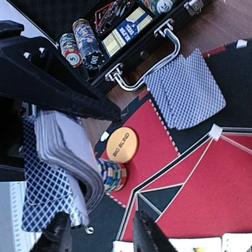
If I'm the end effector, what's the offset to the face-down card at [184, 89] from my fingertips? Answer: right: 9.7 cm, up: 1.4 cm, forward: 15.6 cm
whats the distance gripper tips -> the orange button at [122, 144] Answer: about 17.8 cm
